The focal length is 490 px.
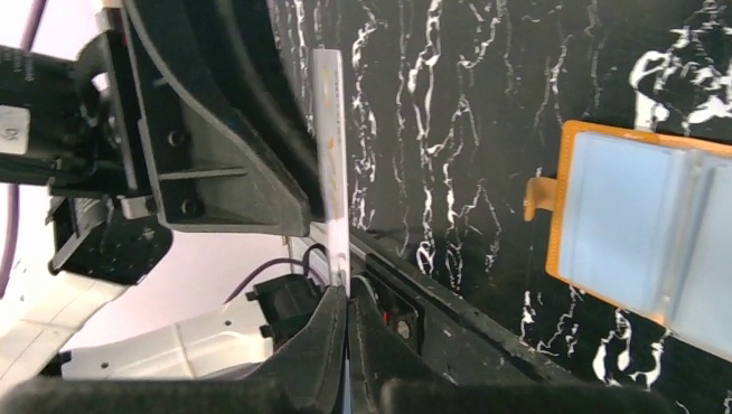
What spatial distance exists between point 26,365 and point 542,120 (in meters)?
0.415

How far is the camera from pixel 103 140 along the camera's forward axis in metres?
0.267

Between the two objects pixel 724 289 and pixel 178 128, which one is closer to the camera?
pixel 178 128

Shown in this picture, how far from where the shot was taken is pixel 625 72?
0.871 feet

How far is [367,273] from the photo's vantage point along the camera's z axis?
1.941 ft

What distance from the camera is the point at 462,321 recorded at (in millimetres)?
446

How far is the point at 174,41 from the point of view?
0.189 m

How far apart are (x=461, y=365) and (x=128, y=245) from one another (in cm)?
31.8

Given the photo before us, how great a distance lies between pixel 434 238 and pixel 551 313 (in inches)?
5.52

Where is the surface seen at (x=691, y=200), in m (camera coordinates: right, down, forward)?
(0.157, -0.003, 0.236)

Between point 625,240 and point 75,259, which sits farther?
point 75,259

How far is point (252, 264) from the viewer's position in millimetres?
850

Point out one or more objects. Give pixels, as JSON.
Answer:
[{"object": "card", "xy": [330, 148]}]

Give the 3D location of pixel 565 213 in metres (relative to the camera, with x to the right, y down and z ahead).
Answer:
(0.124, 0.004, 0.304)

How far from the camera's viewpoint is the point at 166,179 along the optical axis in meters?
0.199

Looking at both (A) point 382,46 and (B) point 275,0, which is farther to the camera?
(B) point 275,0

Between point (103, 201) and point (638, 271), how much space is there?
1.037ft

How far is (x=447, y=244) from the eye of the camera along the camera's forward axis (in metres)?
0.443
